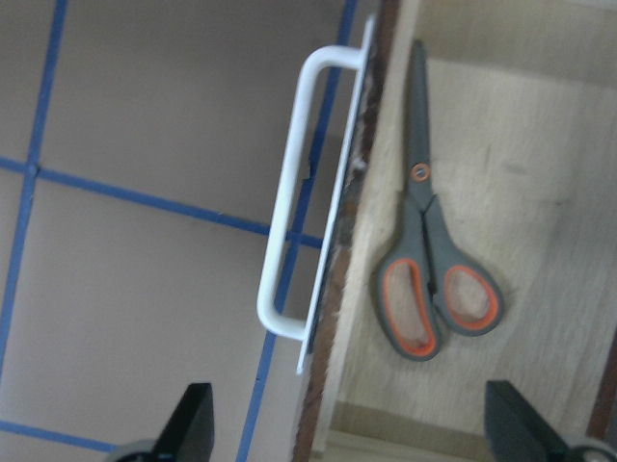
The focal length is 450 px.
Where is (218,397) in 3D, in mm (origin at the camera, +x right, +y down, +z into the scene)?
(-89, 158, 421)

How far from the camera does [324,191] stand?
0.404 meters

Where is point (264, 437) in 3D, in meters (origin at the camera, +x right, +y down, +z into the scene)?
(-0.046, 0.199, 0.427)

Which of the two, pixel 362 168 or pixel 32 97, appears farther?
pixel 32 97

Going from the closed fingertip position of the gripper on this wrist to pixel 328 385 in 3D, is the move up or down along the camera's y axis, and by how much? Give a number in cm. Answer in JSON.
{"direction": "down", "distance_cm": 2.2}

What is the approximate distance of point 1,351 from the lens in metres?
0.410

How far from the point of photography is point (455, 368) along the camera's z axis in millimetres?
293

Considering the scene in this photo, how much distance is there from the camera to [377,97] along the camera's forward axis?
21.6cm

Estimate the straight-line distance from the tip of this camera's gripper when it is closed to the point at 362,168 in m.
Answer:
0.108

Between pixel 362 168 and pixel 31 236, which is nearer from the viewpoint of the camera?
pixel 362 168

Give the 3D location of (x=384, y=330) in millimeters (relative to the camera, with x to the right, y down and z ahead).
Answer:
(46, 65, 290)

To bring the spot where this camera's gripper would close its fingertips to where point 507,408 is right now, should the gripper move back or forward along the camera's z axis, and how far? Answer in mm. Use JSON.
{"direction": "back", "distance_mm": 32}

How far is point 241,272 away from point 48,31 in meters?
0.266

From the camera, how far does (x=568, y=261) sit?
0.937ft

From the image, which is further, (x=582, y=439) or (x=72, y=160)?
(x=72, y=160)

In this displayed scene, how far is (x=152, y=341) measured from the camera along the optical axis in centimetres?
41.3

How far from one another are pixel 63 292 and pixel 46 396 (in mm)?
102

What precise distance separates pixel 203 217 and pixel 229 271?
55 millimetres

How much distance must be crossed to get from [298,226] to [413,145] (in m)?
0.159

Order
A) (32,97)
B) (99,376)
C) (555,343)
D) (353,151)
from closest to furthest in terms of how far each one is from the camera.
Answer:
(353,151) → (555,343) → (32,97) → (99,376)

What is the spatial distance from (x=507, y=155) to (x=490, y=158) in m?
0.011

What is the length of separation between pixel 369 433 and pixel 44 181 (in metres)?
0.342

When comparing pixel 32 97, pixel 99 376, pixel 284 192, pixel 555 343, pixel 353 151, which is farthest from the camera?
pixel 99 376

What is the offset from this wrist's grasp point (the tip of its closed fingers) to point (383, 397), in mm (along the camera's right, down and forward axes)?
(35, 53, 135)

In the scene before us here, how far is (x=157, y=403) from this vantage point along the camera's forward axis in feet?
1.378

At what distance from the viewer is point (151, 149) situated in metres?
0.394

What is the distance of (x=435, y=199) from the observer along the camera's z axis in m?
0.278
